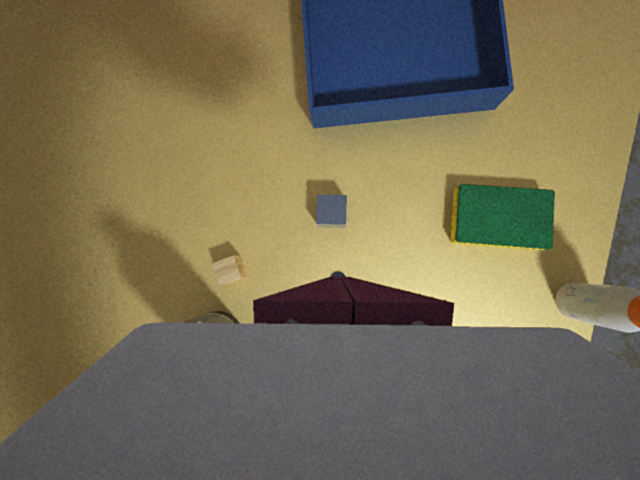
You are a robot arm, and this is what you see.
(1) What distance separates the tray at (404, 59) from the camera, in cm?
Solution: 41.8
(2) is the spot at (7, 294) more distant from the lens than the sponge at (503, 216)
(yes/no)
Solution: yes
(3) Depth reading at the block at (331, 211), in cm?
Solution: 38.0
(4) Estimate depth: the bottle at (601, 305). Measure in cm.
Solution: 31.6
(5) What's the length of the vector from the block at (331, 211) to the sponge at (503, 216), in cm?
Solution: 19.4
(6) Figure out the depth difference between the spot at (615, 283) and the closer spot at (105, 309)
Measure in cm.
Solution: 81.2
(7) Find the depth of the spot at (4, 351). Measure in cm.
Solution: 43.6
